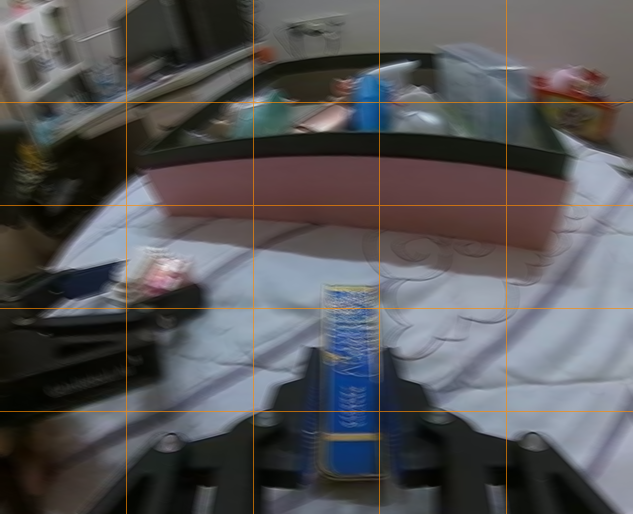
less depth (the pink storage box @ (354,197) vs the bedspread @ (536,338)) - the bedspread
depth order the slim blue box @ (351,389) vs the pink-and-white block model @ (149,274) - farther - the pink-and-white block model
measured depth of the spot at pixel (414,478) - 0.059m
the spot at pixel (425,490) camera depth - 0.082m
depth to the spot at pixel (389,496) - 0.084m
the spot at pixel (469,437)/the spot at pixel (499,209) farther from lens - the spot at pixel (499,209)
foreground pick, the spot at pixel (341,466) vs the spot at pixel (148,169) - the spot at pixel (341,466)
